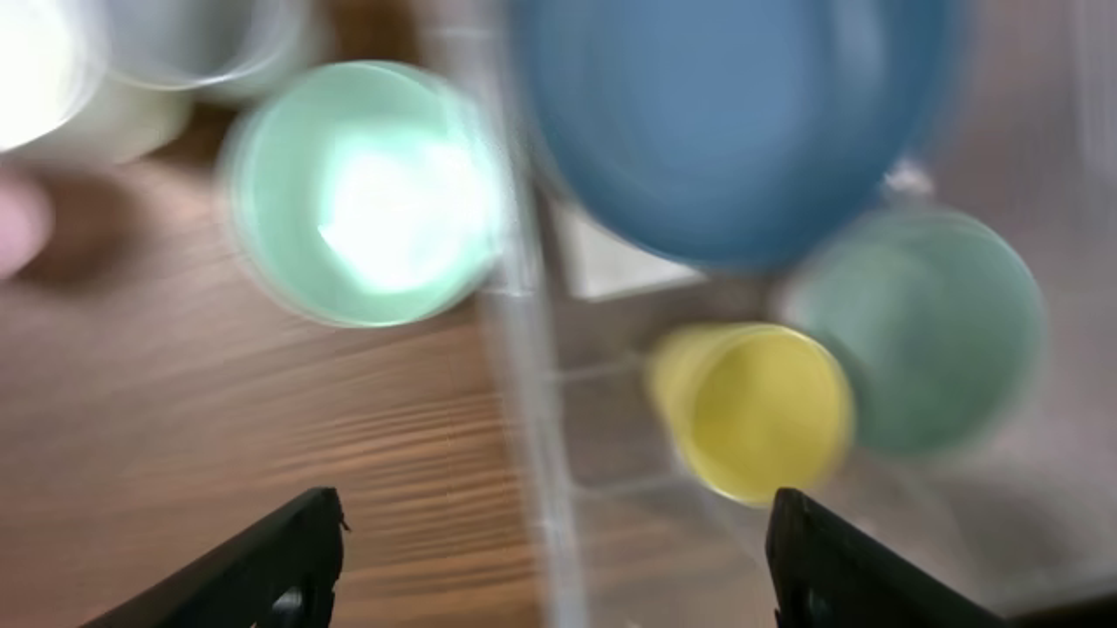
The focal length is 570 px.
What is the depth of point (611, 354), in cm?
32.4
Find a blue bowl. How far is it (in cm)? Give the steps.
Position in the image: (730, 112)
Opposite edges: (540, 135), (925, 135)
Size in the image = 925 - 540 = 385 px
True size ~ 19.3 cm
Distance from the camera = focal length * true size / size in the image = 570 * 19.3 / 385 = 28.6 cm
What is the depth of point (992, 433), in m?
0.353
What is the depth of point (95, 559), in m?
0.310
